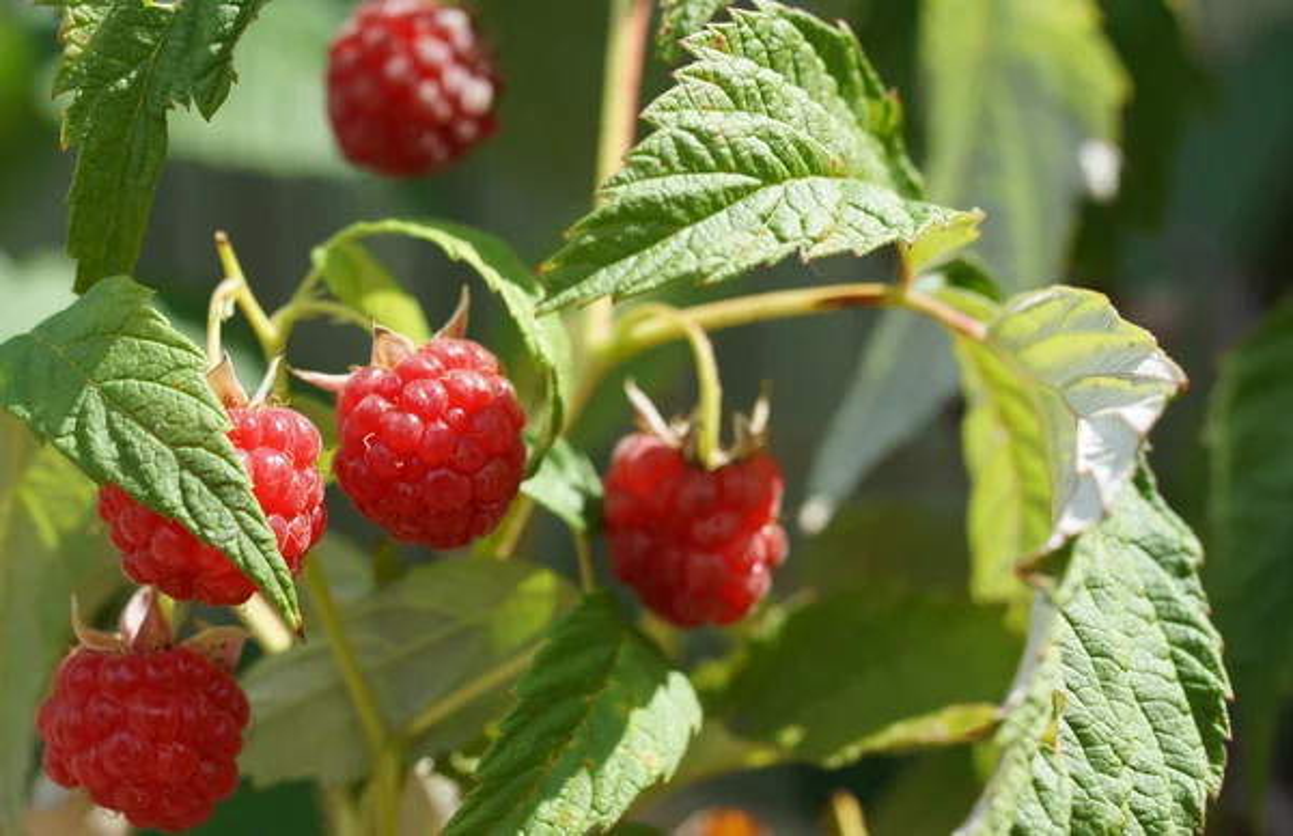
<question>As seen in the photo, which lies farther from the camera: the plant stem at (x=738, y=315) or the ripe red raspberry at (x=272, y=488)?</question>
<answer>plant stem</answer>
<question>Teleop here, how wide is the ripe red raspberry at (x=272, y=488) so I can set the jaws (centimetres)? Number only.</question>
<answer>1.9</answer>
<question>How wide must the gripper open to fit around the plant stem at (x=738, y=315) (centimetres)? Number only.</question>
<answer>0.2</answer>
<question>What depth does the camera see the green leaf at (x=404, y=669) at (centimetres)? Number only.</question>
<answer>24.5</answer>
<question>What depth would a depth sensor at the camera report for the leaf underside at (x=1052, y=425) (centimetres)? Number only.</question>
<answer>22.2</answer>
